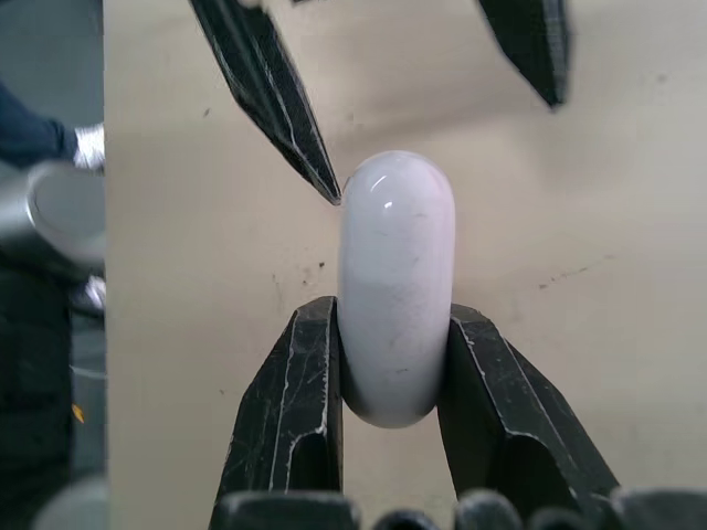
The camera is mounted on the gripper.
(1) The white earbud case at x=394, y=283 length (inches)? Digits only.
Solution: 1.9
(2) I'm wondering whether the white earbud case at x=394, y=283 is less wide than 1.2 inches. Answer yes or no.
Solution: yes
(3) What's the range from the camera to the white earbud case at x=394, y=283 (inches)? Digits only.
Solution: 2.8
